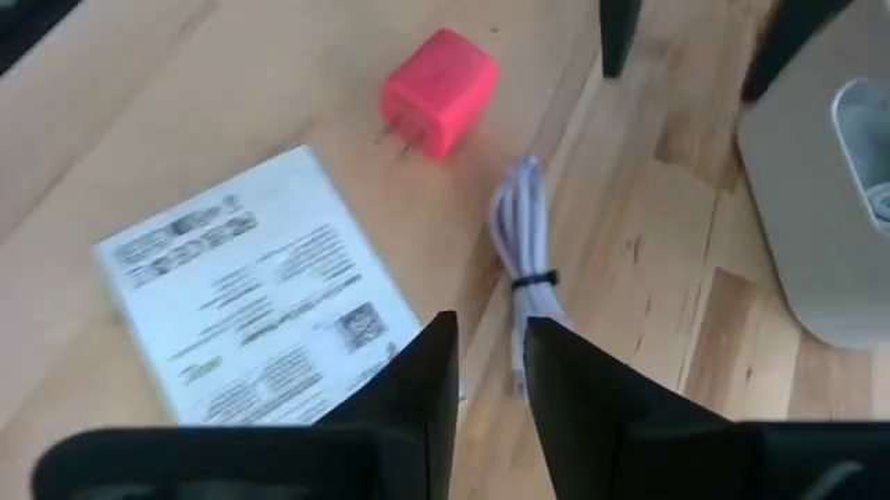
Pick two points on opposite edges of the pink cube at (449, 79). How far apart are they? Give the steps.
Real span ~ 5.0 cm
Endpoints: (397, 138), (479, 47)
Apparent span = sqrt((479 - 397)**2 + (138 - 47)**2) = 122 px
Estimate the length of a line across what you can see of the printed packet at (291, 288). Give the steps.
Real span ~ 8.1 cm
Endpoints: (147, 361), (372, 249)
Apparent span = sqrt((372 - 147)**2 + (361 - 249)**2) = 251 px
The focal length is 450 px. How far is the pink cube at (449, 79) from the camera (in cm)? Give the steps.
Distance = focal length * real span / apparent span = 450 * 5.0 / 122 = 18.4 cm
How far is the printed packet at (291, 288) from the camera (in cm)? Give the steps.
Distance = focal length * real span / apparent span = 450 * 8.1 / 251 = 14.5 cm
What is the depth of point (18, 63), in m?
0.188
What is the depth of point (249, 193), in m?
0.165
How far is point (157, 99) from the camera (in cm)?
19.1
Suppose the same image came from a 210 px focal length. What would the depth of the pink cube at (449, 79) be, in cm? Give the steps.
Distance = focal length * real span / apparent span = 210 * 5.0 / 122 = 8.6 cm
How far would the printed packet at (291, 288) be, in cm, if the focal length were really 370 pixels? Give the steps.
Distance = focal length * real span / apparent span = 370 * 8.1 / 251 = 11.9 cm
